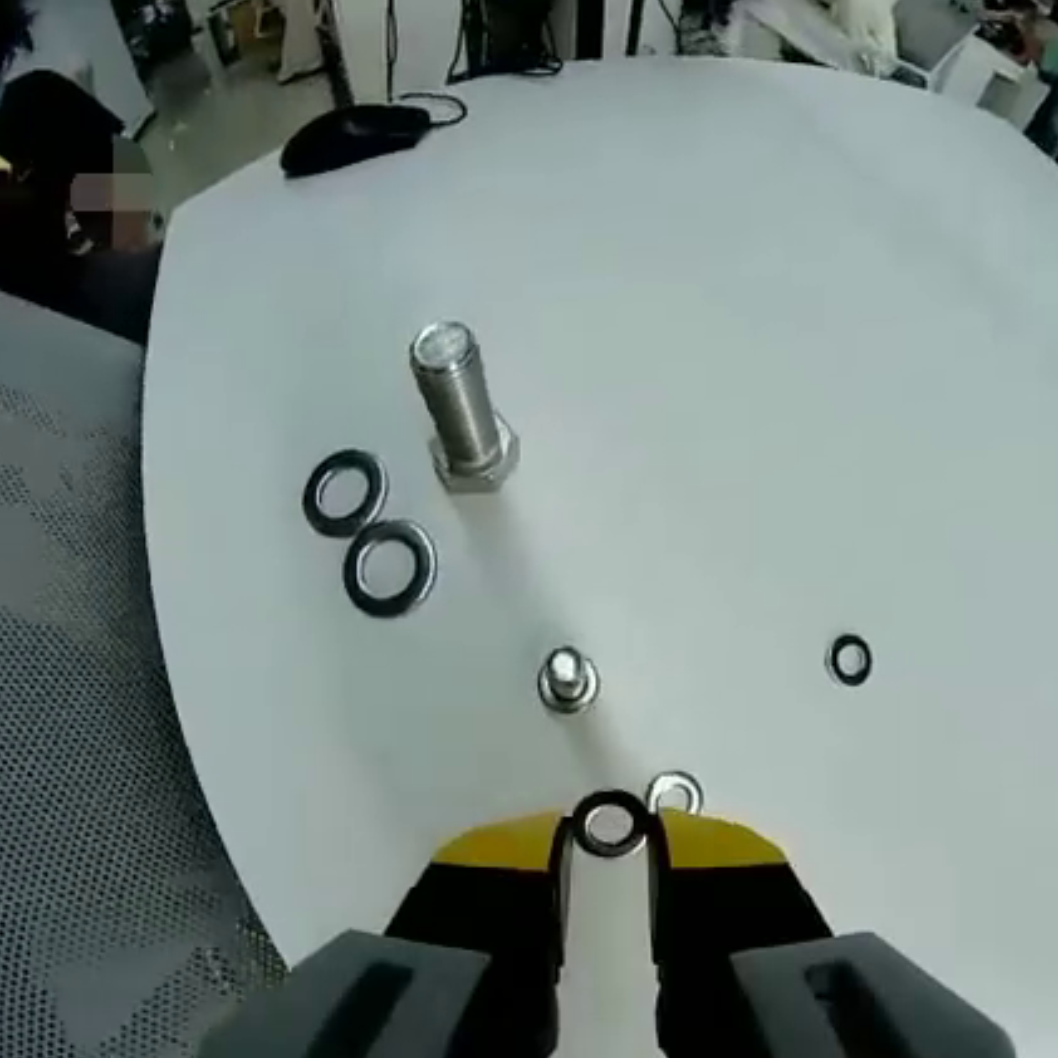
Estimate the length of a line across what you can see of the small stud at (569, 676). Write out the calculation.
True size ~ 2.3 cm
Edges: (569, 647), (569, 714)
Size in pixels = 714 - 647 = 67 px
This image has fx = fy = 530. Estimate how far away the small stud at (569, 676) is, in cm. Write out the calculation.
Distance = focal length * true size / size in pixels = 530 * 2.3 / 67 = 18.2 cm
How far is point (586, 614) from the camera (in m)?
0.185
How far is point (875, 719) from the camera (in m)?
0.178
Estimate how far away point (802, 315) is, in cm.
22.6
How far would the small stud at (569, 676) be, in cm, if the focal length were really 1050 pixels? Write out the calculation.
Distance = focal length * true size / size in pixels = 1050 * 2.3 / 67 = 36.0 cm
